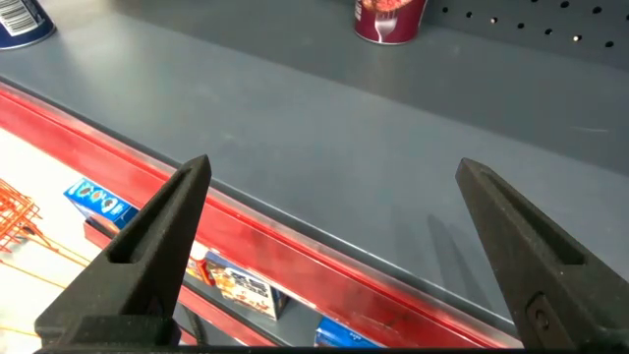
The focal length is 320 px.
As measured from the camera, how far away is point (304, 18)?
0.392 metres

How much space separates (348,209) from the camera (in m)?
0.199

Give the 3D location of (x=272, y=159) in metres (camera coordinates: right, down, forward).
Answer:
(-0.029, -0.012, 0.227)

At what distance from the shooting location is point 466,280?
0.552ft

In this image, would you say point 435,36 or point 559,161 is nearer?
point 559,161

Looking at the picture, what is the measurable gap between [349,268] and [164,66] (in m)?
0.266

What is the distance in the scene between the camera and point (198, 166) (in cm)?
11.6

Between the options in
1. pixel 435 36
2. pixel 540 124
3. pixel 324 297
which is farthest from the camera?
pixel 435 36

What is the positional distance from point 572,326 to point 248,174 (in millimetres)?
182

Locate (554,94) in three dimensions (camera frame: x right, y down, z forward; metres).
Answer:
(0.219, -0.074, 0.289)

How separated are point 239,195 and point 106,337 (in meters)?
0.146

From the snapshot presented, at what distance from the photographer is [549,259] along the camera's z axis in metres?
0.079

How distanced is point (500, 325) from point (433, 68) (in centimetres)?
24.5

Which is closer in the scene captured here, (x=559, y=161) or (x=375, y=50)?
(x=559, y=161)

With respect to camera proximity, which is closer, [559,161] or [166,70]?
[559,161]

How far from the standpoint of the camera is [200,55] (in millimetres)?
327

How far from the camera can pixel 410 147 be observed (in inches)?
9.39

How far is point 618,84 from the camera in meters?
0.303

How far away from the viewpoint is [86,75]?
29.9cm

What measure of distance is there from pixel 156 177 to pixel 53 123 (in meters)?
0.119

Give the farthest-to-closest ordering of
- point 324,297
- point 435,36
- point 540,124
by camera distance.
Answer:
point 435,36, point 540,124, point 324,297

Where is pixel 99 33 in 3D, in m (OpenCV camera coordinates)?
(-0.239, -0.160, 0.356)

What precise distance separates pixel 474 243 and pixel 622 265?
0.264 ft
